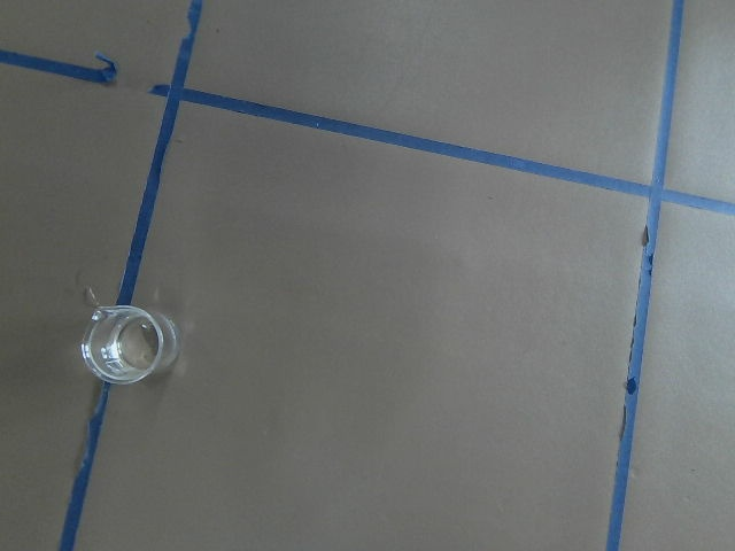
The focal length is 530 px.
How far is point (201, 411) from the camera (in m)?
0.395
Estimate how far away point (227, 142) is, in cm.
41.6
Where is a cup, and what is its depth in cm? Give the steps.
Position in the image: (131, 343)
Endpoints: (83, 335), (175, 358)
Apparent size = sqrt((175 - 83)^2 + (358 - 335)^2) = 95 px
True size ≈ 6.5 cm
Depth = focal length * true size / apparent size = 530 * 6.5 / 95 = 36.3 cm
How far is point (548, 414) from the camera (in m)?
0.419
